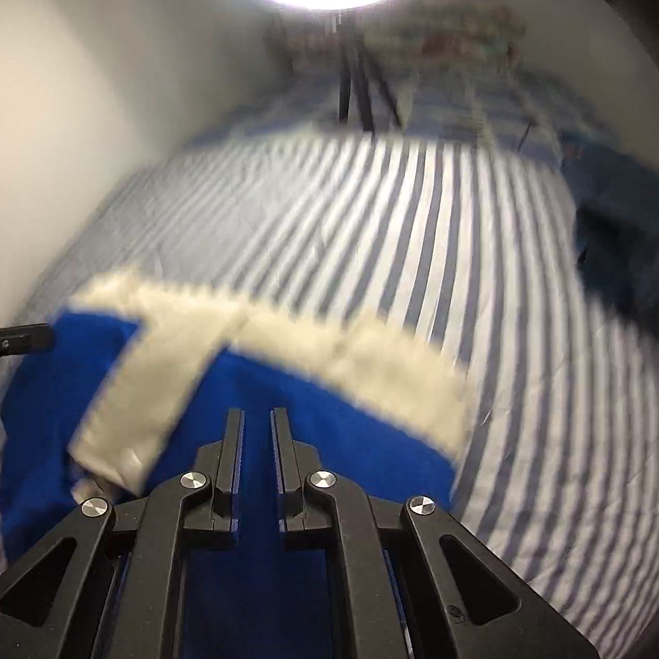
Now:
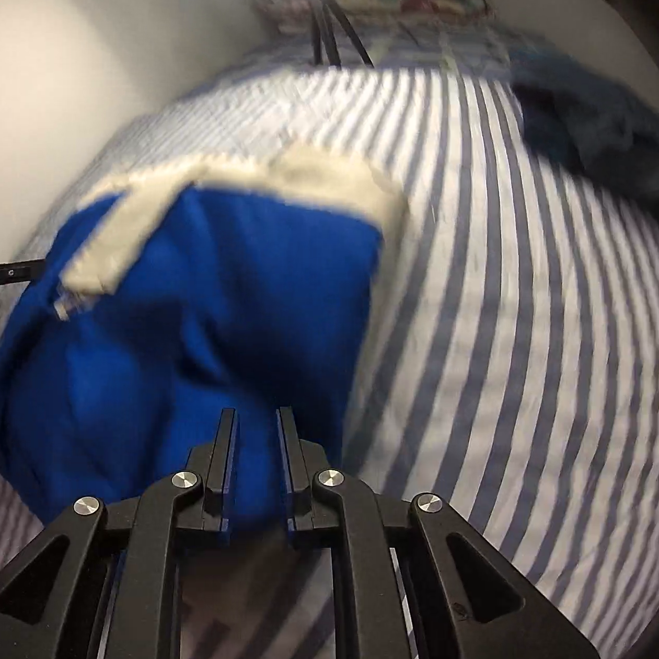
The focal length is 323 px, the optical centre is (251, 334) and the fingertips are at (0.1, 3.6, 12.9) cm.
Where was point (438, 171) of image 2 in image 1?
[494, 322]
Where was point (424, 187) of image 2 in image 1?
[481, 350]
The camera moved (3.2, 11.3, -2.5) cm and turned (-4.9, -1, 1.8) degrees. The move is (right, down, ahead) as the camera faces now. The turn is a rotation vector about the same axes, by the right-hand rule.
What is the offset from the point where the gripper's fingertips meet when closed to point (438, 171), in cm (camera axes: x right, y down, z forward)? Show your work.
Same point in image 1: (494, 322)
Lens distortion: too large to triangulate
Depth by eye ~ 22.0 cm
Right of the camera ~ 16.3 cm
Down from the camera ~ -14.3 cm
From the fingertips = (right, down, depth) - fingertips = (16.3, -14.3, 22.0) - (0.1, 3.6, 12.9) = (16.2, -17.9, 9.1) cm
Between the fingers? no
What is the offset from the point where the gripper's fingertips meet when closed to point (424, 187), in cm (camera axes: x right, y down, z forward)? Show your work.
Same point in image 1: (481, 350)
Lens distortion: too large to triangulate
Depth by eye ~ 21.5 cm
Right of the camera ~ 14.1 cm
Down from the camera ~ -12.0 cm
From the fingertips = (right, down, depth) - fingertips = (14.1, -12.0, 21.5) - (0.1, 3.6, 12.9) = (14.0, -15.6, 8.6) cm
Between the fingers? no
